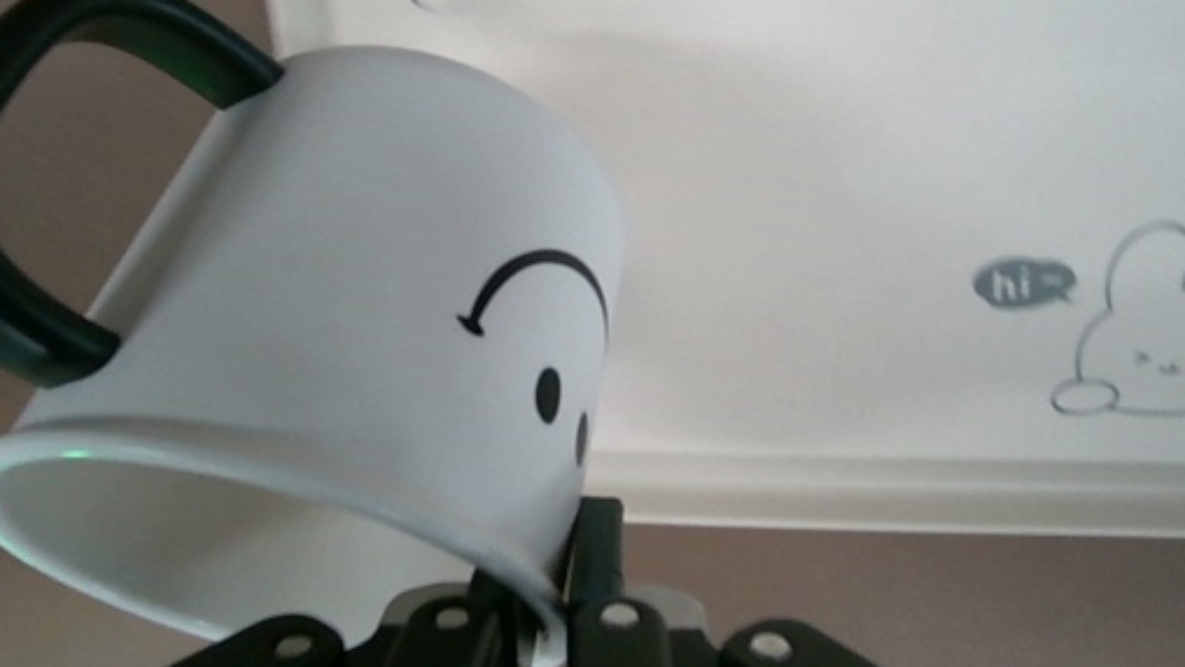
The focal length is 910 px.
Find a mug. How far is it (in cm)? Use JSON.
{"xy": [318, 402], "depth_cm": 11.4}
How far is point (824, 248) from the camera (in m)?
0.255
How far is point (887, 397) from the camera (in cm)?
27.3
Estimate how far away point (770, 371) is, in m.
0.273
